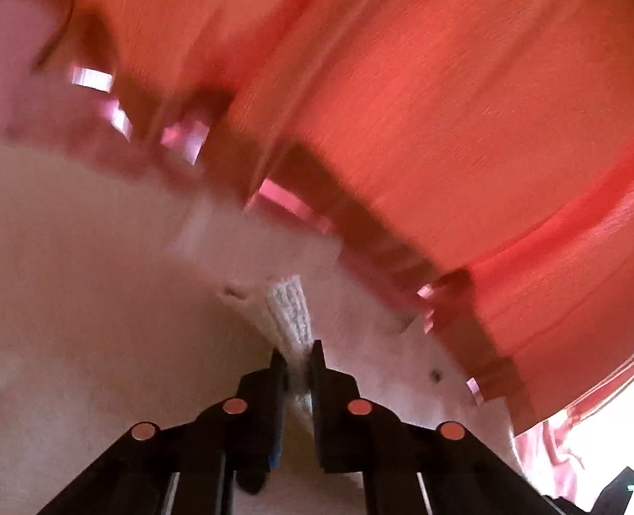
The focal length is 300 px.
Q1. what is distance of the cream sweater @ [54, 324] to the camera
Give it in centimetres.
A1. Approximately 10.3 cm.

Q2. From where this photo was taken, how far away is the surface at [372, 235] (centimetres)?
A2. Looks like 30.9 cm.

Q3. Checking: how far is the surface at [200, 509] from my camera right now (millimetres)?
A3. Somewhere near 39 mm.

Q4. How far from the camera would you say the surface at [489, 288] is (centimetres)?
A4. About 32.5 cm.

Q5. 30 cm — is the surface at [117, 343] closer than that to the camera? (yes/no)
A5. yes

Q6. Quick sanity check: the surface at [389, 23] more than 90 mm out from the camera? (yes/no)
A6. yes

